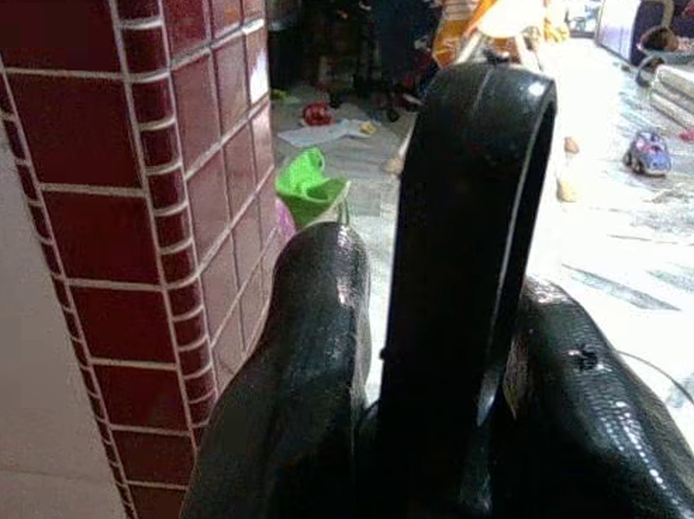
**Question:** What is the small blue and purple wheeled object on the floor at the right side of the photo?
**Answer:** A toy car

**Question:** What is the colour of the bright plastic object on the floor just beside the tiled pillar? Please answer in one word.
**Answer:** Green

**Question:** Is the spot near (x=466, y=265) in excess of 0.03 m from the lens? Reply YES or NO.
**Answer:** YES.

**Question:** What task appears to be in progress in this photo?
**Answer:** No specific task is evident, as the black gripper is simply held open in a room with items scattered on the floor.

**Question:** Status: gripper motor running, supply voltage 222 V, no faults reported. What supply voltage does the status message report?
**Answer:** 222 V

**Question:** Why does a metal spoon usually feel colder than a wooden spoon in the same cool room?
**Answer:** Metal conducts heat away from the hand faster than wood does.

